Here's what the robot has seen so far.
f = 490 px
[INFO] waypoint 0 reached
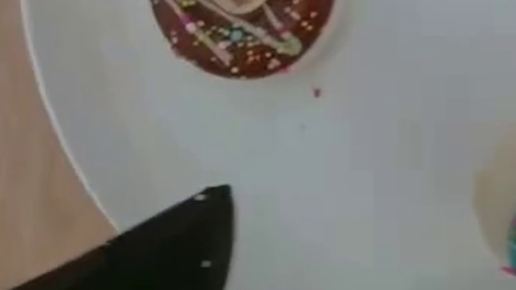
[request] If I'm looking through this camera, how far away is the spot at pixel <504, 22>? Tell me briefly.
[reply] 118 mm from the camera.
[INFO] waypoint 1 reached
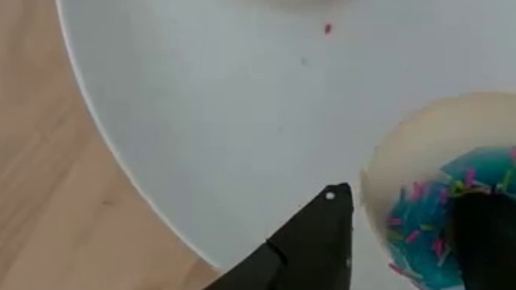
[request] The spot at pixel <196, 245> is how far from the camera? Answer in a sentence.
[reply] That's 140 mm.
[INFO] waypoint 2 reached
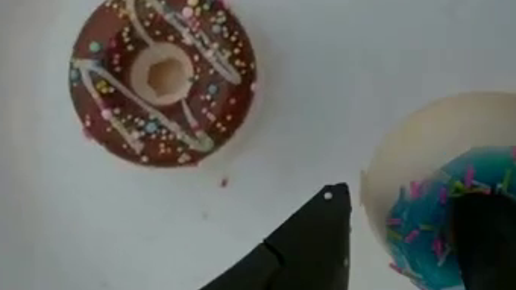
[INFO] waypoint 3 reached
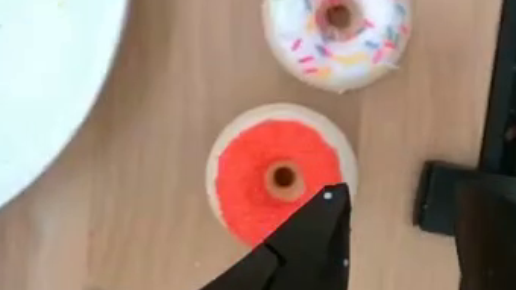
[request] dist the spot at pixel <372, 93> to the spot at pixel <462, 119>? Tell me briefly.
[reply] Somewhere around 36 mm.
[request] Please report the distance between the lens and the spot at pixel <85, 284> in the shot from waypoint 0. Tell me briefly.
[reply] About 70 mm from the camera.
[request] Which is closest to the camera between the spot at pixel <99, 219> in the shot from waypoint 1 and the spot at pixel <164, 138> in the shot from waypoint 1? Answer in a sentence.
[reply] The spot at pixel <164, 138> in the shot from waypoint 1 is nearer.
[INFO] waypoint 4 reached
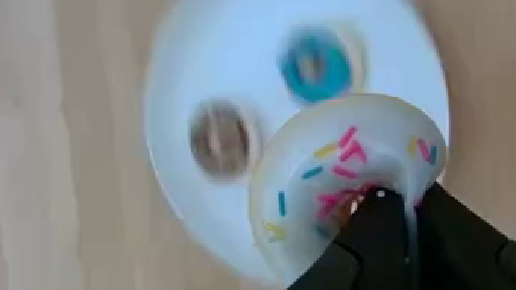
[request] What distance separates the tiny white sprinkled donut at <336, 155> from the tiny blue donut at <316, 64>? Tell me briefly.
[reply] About 186 mm.
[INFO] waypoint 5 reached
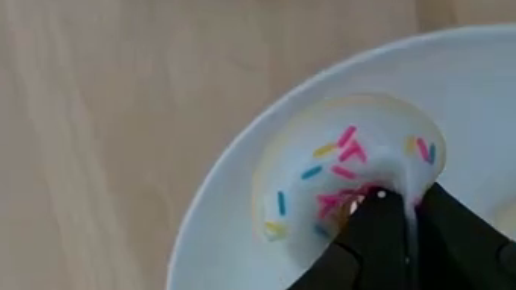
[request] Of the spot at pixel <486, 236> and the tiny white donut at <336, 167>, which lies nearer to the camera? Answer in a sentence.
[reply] It's the spot at pixel <486, 236>.
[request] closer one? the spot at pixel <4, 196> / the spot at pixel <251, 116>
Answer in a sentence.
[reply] The closer one is the spot at pixel <251, 116>.
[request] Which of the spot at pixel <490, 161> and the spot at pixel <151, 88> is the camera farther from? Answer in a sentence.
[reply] The spot at pixel <151, 88> is deeper.
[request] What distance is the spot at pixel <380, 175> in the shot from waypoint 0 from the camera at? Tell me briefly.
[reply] Estimated at 135 mm.
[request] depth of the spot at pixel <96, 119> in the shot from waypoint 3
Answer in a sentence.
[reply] It's about 193 mm away.
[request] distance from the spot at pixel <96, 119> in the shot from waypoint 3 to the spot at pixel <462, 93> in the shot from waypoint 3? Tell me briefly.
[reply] Roughly 135 mm.
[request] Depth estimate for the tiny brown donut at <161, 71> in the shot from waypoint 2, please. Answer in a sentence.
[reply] I'd estimate 131 mm.
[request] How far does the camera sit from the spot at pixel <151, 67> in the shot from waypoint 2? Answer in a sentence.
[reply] The depth is 130 mm.
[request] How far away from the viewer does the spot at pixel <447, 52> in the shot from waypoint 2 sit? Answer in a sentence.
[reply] That's 135 mm.
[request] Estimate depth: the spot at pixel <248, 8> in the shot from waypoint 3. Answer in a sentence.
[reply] I'd say 180 mm.
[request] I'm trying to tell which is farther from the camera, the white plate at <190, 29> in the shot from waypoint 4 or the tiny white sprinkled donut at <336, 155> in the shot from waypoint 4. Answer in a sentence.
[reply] My answer is the white plate.
